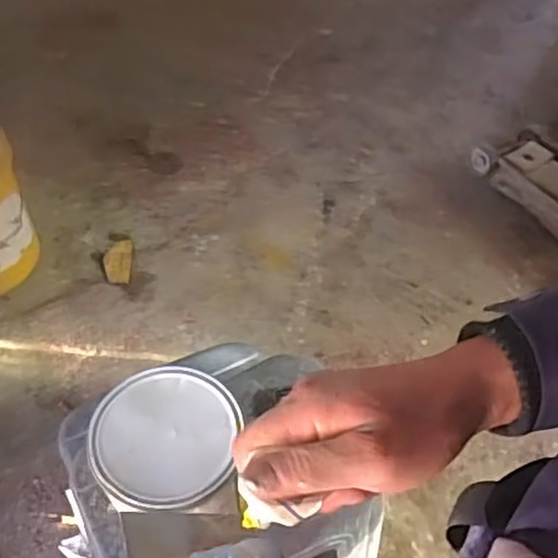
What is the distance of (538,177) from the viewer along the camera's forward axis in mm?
1818

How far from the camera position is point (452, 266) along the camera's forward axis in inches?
70.75

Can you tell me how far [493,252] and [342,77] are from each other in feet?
2.348

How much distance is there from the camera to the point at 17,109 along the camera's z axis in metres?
2.055

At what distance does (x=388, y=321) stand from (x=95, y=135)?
3.276ft

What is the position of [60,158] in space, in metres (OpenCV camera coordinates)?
(-0.610, -0.329, 2.003)

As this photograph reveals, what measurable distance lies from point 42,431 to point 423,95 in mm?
1410

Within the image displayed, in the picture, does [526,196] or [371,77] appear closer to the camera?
[526,196]

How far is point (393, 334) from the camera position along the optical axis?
5.621ft

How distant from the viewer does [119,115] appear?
2117 millimetres

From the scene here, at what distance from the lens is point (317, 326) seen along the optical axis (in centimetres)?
169.6

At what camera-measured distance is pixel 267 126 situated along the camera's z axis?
81.27 inches

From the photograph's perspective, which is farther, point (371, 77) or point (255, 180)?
point (371, 77)

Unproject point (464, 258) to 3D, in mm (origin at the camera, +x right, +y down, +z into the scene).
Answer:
(460, -43, 1805)

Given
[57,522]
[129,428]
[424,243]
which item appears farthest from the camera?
[424,243]

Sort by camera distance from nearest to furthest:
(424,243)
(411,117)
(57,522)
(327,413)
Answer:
(327,413), (57,522), (424,243), (411,117)

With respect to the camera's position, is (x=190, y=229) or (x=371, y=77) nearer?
(x=190, y=229)

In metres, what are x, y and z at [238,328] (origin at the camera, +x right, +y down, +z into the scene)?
(-0.098, 0.122, 1.679)

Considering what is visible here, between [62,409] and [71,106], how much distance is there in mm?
968

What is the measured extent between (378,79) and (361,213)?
0.495 meters

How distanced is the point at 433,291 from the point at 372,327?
18.6 cm

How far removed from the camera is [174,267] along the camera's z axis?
1799 millimetres

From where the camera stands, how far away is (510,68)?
7.407ft
